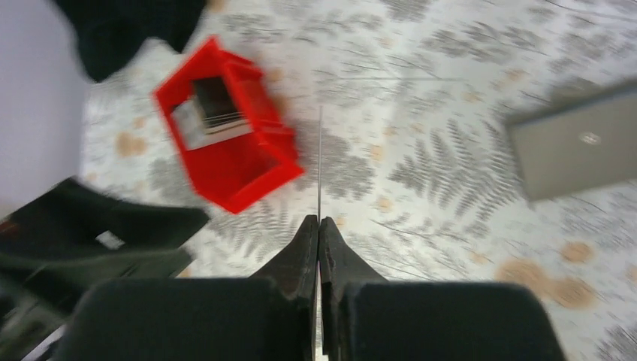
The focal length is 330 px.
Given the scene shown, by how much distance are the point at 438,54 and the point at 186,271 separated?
467 millimetres

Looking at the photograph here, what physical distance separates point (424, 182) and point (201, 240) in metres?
0.34

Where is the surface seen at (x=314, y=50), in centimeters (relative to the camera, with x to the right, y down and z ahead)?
(-0.9, -16.1, 38.9)

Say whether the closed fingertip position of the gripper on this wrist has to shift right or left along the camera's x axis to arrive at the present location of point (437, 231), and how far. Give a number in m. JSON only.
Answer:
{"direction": "right", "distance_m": 0.124}

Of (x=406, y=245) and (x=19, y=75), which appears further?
(x=19, y=75)

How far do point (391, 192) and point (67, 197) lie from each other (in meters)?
0.30

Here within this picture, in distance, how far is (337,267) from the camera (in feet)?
0.28

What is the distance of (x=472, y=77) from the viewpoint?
0.32 m

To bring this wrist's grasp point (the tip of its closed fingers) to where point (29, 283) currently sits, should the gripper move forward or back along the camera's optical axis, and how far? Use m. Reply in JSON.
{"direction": "forward", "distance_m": 0.045}

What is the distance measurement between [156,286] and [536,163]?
321 millimetres

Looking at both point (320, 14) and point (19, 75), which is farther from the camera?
point (19, 75)

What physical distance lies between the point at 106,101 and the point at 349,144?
466 mm

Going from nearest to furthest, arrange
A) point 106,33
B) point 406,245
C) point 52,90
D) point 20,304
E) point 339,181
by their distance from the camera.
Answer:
point 20,304 → point 406,245 → point 339,181 → point 106,33 → point 52,90

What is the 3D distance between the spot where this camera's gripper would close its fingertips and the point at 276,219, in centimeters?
29.0

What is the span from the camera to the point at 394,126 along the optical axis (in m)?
0.35

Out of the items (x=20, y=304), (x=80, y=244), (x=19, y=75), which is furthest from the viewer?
(x=19, y=75)

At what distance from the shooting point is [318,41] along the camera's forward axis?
38.6 cm

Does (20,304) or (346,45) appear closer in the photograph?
(20,304)

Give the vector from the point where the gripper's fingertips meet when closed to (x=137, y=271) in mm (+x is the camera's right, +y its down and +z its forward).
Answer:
(-120, 39, 63)

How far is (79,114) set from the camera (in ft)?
2.00

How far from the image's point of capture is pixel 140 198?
54.9 cm

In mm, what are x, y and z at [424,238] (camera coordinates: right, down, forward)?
(111, 59, 351)

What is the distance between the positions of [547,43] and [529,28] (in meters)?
0.02

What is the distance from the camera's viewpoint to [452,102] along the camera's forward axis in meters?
0.33

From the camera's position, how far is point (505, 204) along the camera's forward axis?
1.032 feet

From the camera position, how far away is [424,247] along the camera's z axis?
351mm

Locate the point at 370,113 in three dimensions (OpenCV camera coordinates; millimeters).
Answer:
(55, -79, 365)
